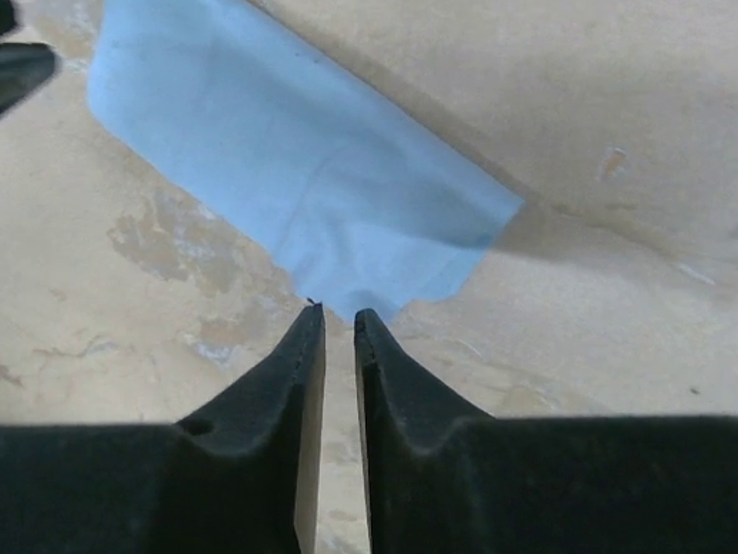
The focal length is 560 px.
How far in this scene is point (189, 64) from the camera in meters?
0.172

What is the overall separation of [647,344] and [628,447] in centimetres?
14.7

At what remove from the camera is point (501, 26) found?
13.7cm

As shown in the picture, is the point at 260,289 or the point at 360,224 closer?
the point at 360,224

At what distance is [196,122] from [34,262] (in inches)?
5.00

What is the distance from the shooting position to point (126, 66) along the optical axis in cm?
18.0

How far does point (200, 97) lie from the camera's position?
17.7 cm

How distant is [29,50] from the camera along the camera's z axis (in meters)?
0.135

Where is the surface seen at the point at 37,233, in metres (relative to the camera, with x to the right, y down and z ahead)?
(-0.147, -0.019, 0.239)

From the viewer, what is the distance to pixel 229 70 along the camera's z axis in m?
0.168

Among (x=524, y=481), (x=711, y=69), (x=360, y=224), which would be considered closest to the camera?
(x=524, y=481)

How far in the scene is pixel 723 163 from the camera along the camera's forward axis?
13.6cm

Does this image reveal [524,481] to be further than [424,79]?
No

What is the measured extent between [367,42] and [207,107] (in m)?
0.059

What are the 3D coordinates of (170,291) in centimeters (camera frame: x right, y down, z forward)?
(-8.2, 0.6, 22.7)

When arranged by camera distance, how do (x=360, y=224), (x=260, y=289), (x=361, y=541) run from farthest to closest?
(x=361, y=541) → (x=260, y=289) → (x=360, y=224)

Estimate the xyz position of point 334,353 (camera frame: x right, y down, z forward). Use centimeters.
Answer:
(-1.3, 2.8, 21.1)

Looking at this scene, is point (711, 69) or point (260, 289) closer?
point (711, 69)

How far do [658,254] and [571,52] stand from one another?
5.8 centimetres

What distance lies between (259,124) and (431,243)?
66mm

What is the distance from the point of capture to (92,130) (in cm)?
20.0

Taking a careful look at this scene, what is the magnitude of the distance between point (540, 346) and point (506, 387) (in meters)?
0.021

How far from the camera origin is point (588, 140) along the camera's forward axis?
0.471 ft
